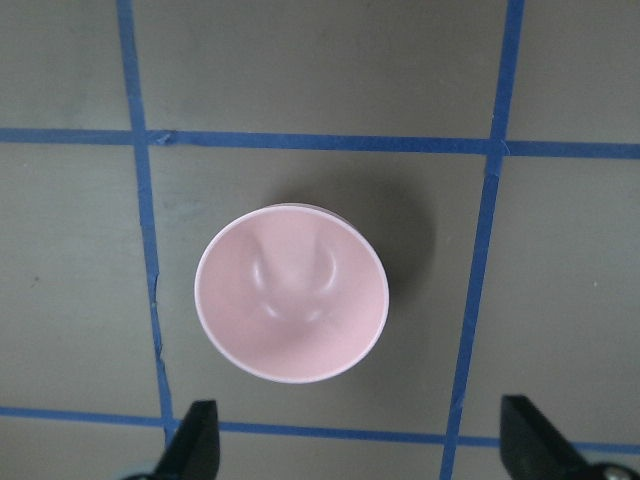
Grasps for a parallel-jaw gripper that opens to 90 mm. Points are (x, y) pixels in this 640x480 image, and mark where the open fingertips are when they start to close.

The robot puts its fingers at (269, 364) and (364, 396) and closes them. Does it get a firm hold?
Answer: No

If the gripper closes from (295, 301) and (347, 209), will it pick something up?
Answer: No

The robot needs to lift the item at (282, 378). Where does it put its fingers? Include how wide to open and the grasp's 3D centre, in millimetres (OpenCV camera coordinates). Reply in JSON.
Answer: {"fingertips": [[293, 279], [397, 308]], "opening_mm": 73, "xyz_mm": [16, 35, 312]}

